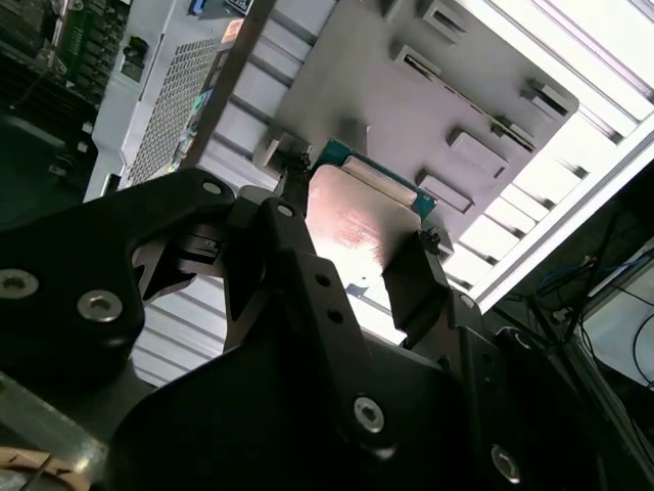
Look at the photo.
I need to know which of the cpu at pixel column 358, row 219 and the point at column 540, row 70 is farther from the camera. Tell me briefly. The point at column 540, row 70, I'd say.
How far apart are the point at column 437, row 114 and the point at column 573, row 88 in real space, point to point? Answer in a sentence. It comes to 115 millimeters.
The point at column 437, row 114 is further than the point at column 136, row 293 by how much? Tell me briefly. By about 286 millimeters.
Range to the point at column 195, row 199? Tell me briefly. About 99 millimeters from the camera.
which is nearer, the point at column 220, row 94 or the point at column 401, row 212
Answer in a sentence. The point at column 401, row 212 is in front.
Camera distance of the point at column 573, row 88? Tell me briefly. Depth: 342 millimeters.
